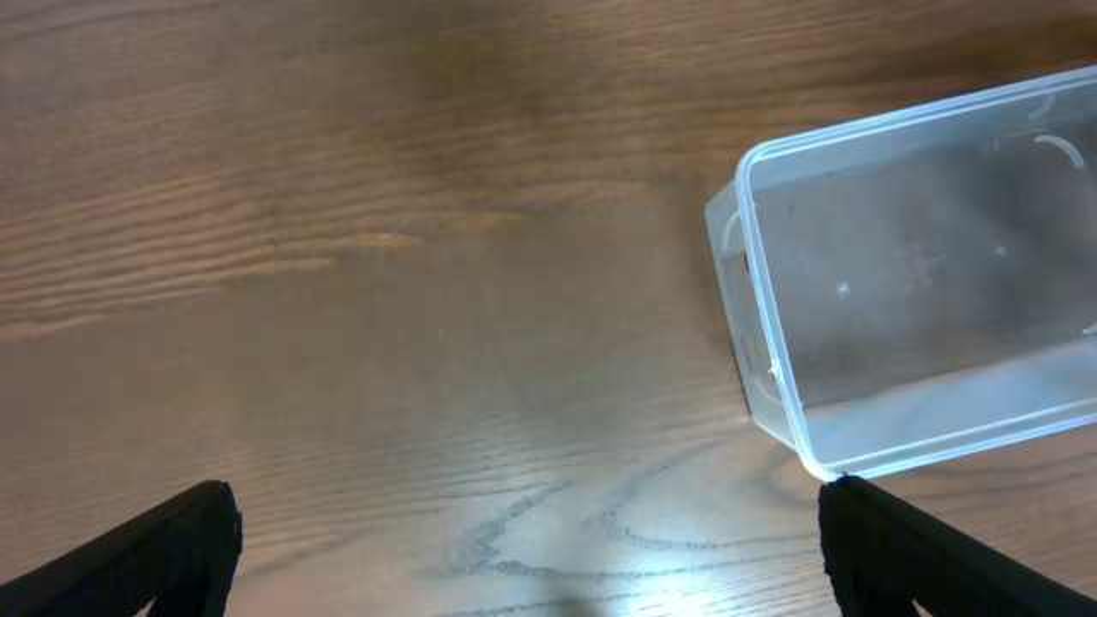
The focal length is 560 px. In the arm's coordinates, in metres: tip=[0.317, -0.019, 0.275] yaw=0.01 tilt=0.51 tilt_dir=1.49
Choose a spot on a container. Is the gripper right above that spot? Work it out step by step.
Container: at (904, 220)
Going straight down, the gripper lands at: (529, 381)
Offset right in the picture ≈ 0.268 m
Offset up in the picture ≈ 0.116 m
Picture right, in the arm's axes = (cos(yaw), sin(yaw)) = (cos(0.01), sin(0.01)) = (1.000, 0.010)
Picture up, in the arm's axes = (-sin(yaw), cos(yaw)) = (-0.010, 1.000)
Move = offset right × picture right + offset up × picture up = 0.268 × (1.000, 0.010) + 0.116 × (-0.010, 1.000) = (0.267, 0.119) m
New position = tip + move = (0.317, -0.019) + (0.267, 0.119) = (0.584, 0.100) m
Distance to move = √(0.267² + 0.119²) = 0.292 m
Lined up (within 0.02 m)? 0.292 ≥ 0.02, so no
